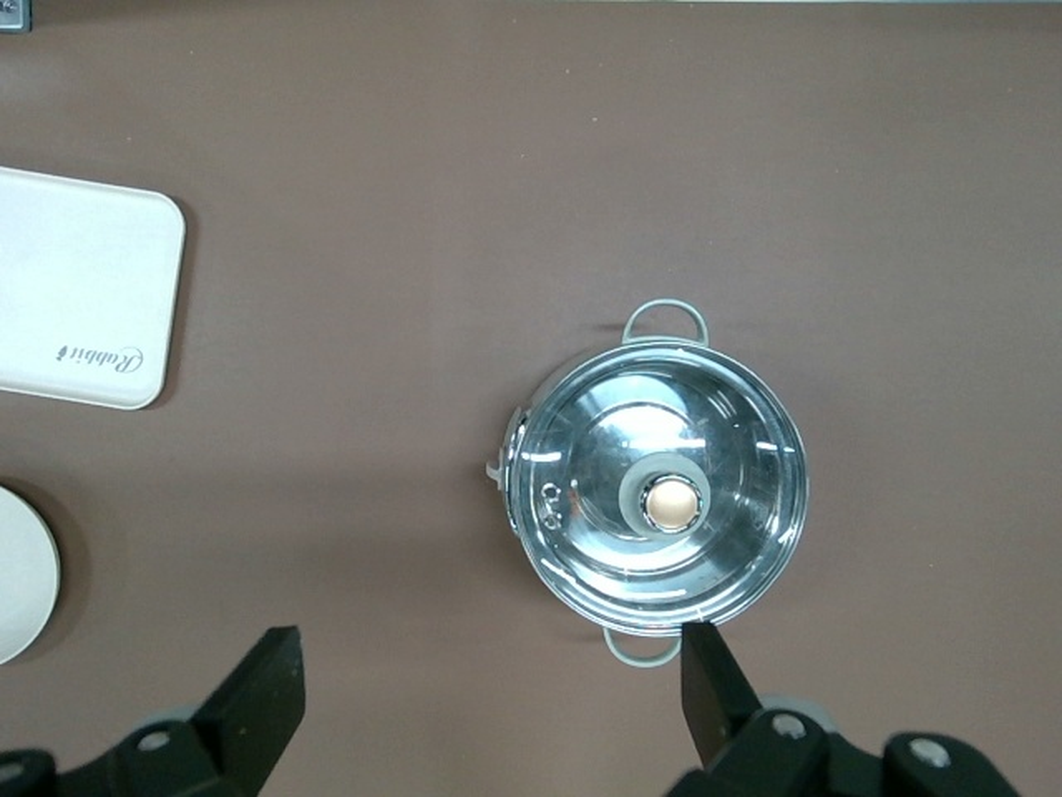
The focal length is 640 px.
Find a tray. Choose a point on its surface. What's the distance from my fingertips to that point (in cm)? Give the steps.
Where the fingertips would meet: at (492, 635), depth ≈ 16.4 cm
Tray: at (83, 291), depth ≈ 64.3 cm
Forward = object depth − fingertip depth = 64.3 − 16.4 = 47.9 cm
Right of the fingertips ≈ -44.6 cm
Down from the fingertips ≈ -17.1 cm
Distance = √(forward² + right² + down²) = √(47.9² + (-44.6)² + (-17.1)²) = 67.6 cm
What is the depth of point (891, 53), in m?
0.633
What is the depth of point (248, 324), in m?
0.649
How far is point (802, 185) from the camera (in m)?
0.638
